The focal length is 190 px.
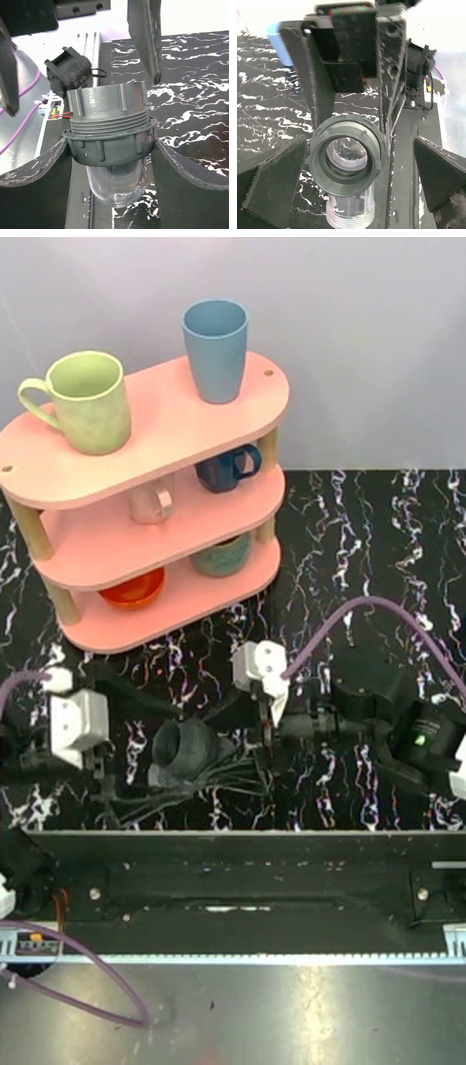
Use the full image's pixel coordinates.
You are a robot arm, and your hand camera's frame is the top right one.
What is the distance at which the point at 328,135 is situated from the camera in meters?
0.157

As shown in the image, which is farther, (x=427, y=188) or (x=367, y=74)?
(x=367, y=74)

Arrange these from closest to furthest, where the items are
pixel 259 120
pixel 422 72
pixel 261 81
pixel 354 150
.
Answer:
pixel 354 150, pixel 422 72, pixel 259 120, pixel 261 81

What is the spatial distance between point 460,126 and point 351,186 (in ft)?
1.402

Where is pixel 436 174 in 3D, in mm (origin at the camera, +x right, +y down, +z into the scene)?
(48, 34, 102)

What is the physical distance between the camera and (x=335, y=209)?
193 millimetres

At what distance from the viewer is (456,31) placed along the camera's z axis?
711 millimetres

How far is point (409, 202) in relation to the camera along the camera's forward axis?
0.372 m

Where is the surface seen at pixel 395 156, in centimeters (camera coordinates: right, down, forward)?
(10.7, 10.1, 43.7)

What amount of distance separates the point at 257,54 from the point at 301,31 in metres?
0.693

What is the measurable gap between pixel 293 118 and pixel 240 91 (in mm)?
227

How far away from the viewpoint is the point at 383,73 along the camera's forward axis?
0.511ft

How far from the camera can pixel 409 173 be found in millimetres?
409

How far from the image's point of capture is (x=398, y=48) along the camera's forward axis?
5.63 inches

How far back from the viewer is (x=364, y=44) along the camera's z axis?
16.5 cm

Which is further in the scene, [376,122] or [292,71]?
[292,71]

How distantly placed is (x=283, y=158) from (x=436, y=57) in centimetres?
69.9
